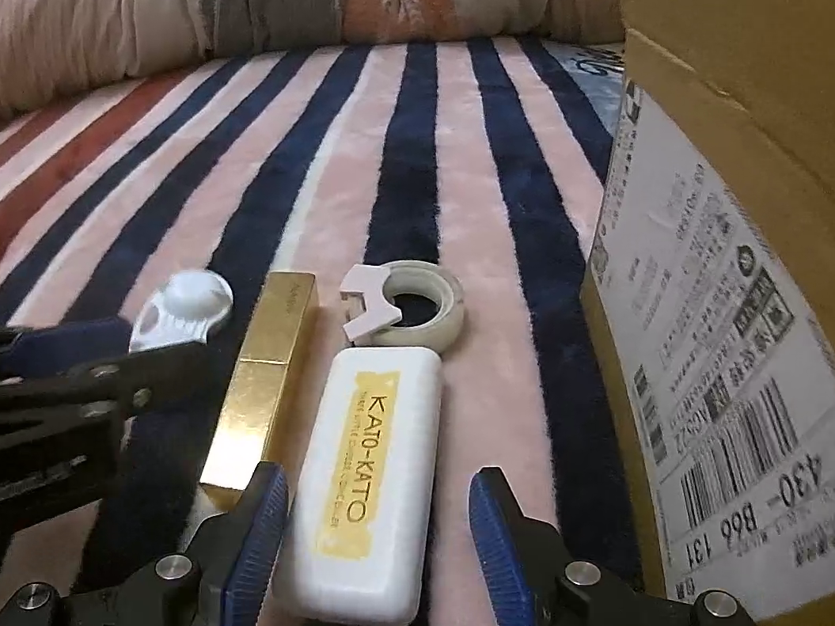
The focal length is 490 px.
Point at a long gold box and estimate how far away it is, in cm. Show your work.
Location: (267, 385)
Edge pixels: (230, 381), (291, 399)
Span in the image = sqrt((291 - 230)^2 + (399 - 381)^2) = 64 px
Physical span: about 2.0 cm
Distance = focal length * physical span / span in the image = 490 * 2.0 / 64 = 15.3 cm
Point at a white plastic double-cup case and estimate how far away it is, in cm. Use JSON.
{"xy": [184, 309], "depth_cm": 17.1}
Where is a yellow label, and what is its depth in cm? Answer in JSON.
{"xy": [370, 479], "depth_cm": 11.9}
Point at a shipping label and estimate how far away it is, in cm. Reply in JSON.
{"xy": [769, 290], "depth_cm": 6.0}
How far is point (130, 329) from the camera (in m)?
0.18
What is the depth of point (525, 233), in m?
0.21
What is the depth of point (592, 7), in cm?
42.2
